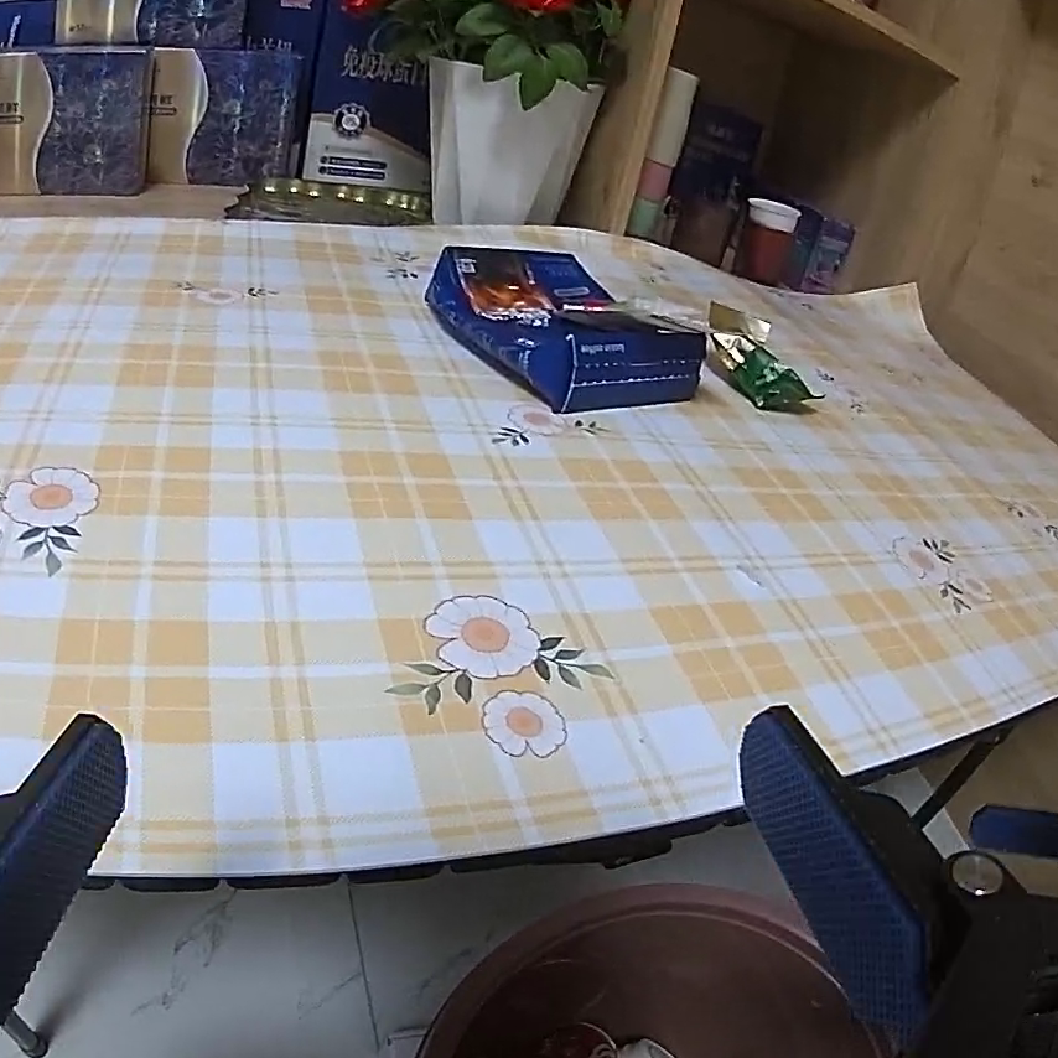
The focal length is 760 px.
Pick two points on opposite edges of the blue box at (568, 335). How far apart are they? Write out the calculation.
Real size ≈ 17.8 cm
Endpoints: (436, 260), (684, 402)
Size in the image = √((684 - 436)² + (402 - 260)²) = 286 px
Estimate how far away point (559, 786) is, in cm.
21.0
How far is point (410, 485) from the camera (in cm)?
32.3
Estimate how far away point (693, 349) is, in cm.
43.3
